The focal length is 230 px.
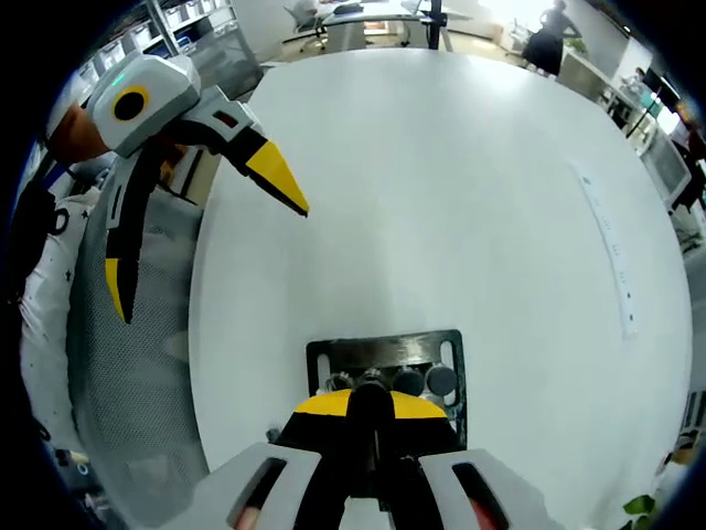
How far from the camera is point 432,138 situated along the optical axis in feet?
0.853

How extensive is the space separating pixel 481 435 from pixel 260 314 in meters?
0.246

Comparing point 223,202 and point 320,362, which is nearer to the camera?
point 320,362

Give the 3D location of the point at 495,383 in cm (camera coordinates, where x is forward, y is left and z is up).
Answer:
(18.0, -12.3, -9.6)

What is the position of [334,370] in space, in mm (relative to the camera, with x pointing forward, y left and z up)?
(154, 21, -62)

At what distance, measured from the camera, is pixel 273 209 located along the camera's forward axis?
0.245 m

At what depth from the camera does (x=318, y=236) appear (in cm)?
23.1

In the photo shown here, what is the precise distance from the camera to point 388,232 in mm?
226

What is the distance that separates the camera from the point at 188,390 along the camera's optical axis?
21.0cm

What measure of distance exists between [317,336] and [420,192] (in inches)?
7.15

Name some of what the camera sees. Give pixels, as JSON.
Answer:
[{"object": "dark stopper", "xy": [370, 399]}]

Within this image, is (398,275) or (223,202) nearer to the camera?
(398,275)

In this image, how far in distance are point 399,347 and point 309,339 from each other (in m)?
0.089

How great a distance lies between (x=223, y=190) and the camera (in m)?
0.264

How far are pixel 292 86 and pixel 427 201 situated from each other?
380 mm

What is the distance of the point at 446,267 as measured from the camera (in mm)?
213

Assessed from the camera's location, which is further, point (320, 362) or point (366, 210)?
point (366, 210)

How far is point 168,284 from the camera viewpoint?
22.2 cm
